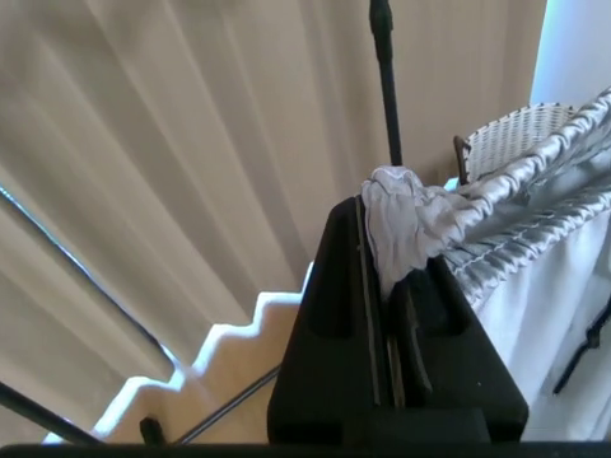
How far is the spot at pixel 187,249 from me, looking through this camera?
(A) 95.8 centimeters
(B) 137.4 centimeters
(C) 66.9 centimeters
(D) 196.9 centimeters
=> A
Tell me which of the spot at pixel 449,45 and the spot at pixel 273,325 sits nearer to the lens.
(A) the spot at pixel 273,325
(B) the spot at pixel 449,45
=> B
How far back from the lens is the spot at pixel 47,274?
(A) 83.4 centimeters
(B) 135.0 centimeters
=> A
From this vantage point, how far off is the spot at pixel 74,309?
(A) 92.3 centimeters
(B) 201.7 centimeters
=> A
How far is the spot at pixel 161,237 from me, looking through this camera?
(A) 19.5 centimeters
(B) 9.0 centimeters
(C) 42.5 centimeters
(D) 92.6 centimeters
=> D
